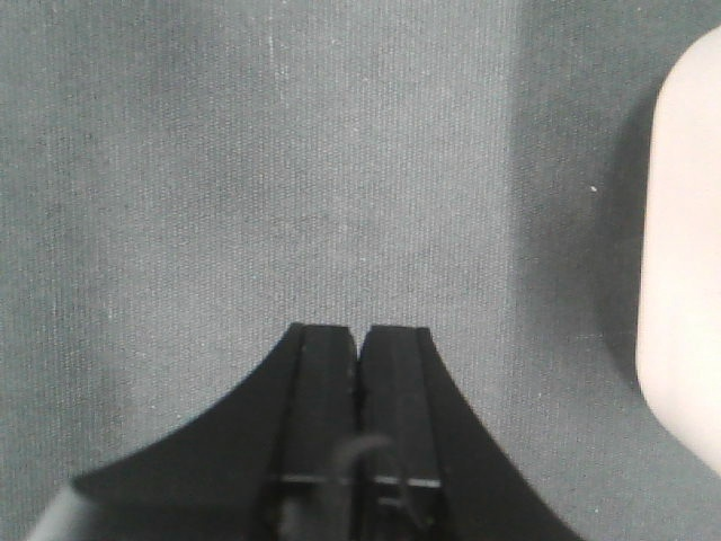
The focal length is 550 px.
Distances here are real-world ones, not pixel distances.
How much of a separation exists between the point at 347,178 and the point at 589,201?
0.121m

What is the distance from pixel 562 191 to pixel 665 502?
6.68 inches

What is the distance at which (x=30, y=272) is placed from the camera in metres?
0.259

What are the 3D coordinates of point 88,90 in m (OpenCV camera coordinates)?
(-0.118, -0.071, 0.255)

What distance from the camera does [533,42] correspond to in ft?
0.886

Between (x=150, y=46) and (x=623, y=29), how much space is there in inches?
8.89

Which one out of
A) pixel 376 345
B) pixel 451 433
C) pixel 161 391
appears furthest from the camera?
pixel 161 391

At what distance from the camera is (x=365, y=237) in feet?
0.876

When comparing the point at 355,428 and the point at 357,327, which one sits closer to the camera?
the point at 355,428

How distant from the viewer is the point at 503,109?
27.1cm

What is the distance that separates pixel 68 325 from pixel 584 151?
10.32 inches

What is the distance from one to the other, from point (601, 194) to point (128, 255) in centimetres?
23.1

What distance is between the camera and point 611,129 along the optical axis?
27.4 cm

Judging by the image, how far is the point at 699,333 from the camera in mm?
206

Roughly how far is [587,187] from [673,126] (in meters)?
0.053

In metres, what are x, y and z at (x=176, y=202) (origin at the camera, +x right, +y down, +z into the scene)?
(-0.080, -0.020, 0.261)

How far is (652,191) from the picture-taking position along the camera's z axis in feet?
0.782

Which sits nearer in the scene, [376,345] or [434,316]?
[376,345]

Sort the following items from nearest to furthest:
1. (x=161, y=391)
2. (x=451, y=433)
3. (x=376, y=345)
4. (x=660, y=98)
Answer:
1. (x=451, y=433)
2. (x=376, y=345)
3. (x=660, y=98)
4. (x=161, y=391)

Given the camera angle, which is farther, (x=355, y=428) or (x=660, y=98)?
(x=660, y=98)

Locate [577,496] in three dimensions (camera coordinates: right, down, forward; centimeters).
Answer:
(11.7, 12.8, 28.2)

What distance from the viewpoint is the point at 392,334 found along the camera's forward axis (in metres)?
0.105

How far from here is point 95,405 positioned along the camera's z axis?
0.866ft
